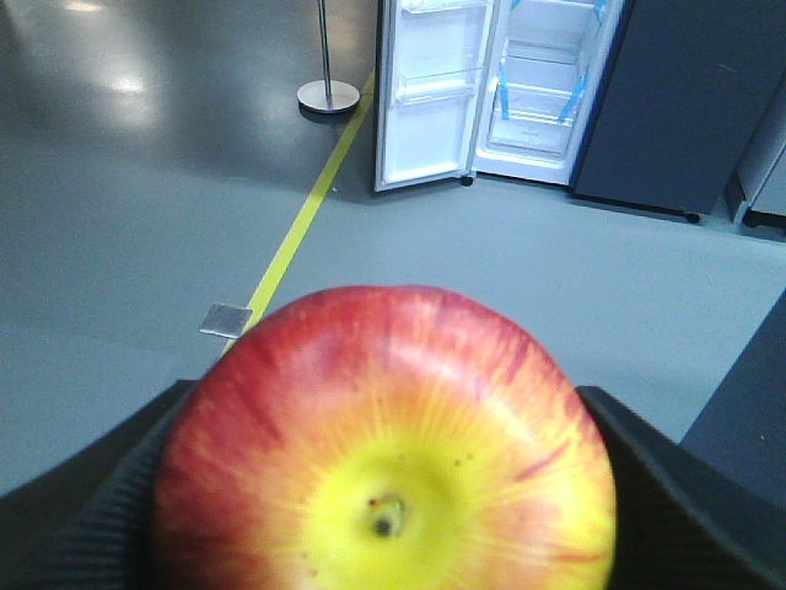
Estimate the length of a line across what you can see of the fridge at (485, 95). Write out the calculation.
True span ≈ 73.7 cm
Endpoints: (377, 95), (597, 95)
Span in the image = 597 − 377 = 220 px
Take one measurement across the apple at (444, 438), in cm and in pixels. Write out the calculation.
True span ≈ 6.5 cm
Endpoints: (168, 438), (599, 438)
Span in the image = 599 − 168 = 431 px
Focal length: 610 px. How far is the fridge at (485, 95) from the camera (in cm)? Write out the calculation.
Distance from the camera = focal length × true span ÷ span in the image = 610 × 73.7 ÷ 220 = 204.3 cm
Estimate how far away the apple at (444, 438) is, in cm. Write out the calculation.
Distance from the camera = focal length × true span ÷ span in the image = 610 × 6.5 ÷ 431 = 9.2 cm
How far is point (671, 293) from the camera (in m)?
1.874
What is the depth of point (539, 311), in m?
1.786
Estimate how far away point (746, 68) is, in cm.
177.7
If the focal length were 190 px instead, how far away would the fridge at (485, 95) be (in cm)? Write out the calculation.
Distance from the camera = focal length × true span ÷ span in the image = 190 × 73.7 ÷ 220 = 63.6 cm
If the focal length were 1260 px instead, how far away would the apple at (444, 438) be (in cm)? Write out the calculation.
Distance from the camera = focal length × true span ÷ span in the image = 1260 × 6.5 ÷ 431 = 19.0 cm
